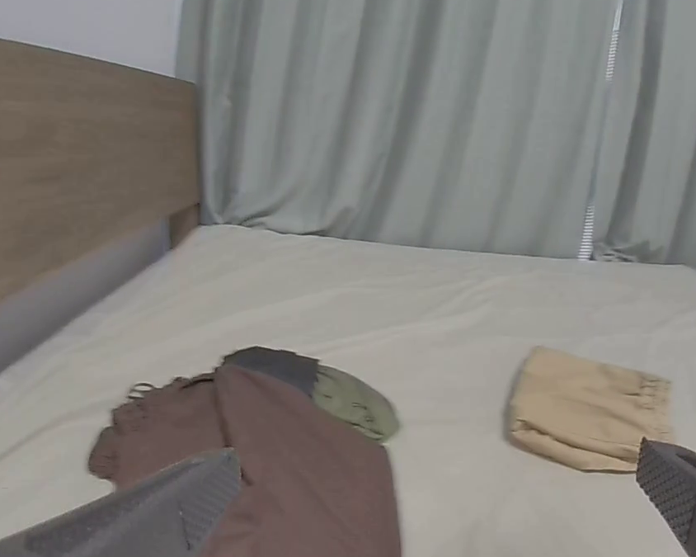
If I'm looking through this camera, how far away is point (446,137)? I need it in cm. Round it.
140 cm
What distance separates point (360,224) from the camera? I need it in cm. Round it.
151 cm
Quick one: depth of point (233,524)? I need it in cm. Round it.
34 cm
